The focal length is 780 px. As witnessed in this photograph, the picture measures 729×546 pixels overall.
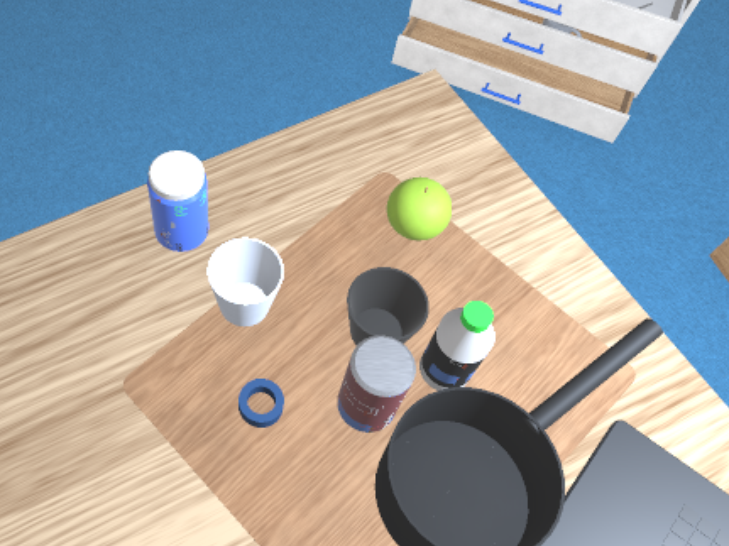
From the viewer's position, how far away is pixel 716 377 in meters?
2.03

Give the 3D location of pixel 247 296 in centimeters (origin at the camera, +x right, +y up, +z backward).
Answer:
(-14.4, -2.9, -94.9)

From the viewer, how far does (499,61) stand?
7.977 feet

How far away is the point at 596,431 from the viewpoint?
37.04 inches

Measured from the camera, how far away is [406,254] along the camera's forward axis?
101.8 centimetres

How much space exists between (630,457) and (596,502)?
6.9cm

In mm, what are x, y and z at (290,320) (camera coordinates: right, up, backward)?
(-92, -57, -947)

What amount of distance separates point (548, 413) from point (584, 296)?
23.8 cm

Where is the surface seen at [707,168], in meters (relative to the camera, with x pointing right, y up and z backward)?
(0.936, 0.296, -2.356)

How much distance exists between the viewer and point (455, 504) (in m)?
0.87

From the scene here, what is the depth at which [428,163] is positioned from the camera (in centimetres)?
109.6

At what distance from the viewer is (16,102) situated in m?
2.13

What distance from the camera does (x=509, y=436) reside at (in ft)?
2.90

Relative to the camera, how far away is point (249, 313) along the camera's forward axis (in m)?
0.89
